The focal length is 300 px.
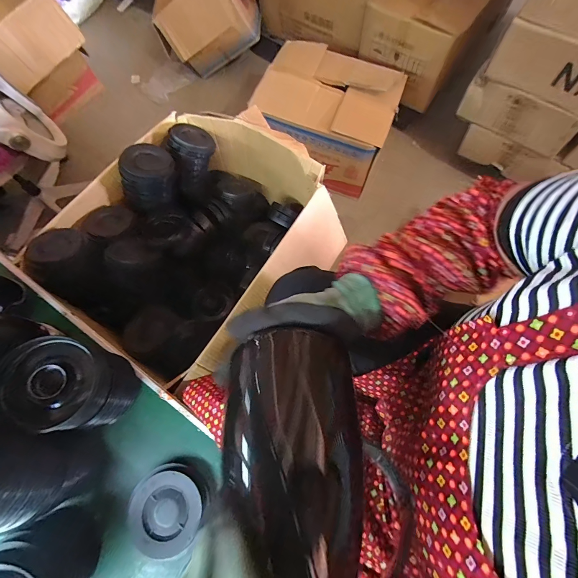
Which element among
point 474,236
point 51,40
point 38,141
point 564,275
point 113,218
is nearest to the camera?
point 564,275

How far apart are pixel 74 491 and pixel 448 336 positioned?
1.973 feet

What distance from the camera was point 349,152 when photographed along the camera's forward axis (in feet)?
4.262

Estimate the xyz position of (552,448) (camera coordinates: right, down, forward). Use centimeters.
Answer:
(17.4, 10.5, 20.0)

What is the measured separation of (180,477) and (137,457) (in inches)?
3.48

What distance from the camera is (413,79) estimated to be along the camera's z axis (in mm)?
1497

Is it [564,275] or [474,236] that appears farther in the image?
[474,236]

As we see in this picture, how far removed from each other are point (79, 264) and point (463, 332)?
76.4 centimetres

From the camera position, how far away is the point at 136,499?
0.457m

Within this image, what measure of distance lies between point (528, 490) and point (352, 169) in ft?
4.553

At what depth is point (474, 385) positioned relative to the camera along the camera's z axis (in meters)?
0.249

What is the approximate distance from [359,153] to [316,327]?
1192mm

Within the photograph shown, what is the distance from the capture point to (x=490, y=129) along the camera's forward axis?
4.428ft

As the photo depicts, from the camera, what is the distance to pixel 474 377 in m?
0.252

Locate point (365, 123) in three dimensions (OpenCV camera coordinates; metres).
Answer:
(0.331, -0.716, 1.305)

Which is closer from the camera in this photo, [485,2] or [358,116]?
[358,116]

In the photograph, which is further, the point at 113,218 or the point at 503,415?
the point at 113,218

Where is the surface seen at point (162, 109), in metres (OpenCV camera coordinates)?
(-0.828, -1.172, 1.970)

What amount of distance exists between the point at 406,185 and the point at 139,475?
1614 mm

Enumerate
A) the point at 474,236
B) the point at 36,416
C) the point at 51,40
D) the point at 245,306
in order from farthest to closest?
the point at 51,40 > the point at 245,306 > the point at 36,416 > the point at 474,236

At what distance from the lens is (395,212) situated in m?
1.626

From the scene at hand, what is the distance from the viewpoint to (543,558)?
0.184 m

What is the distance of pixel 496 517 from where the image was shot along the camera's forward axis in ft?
0.690
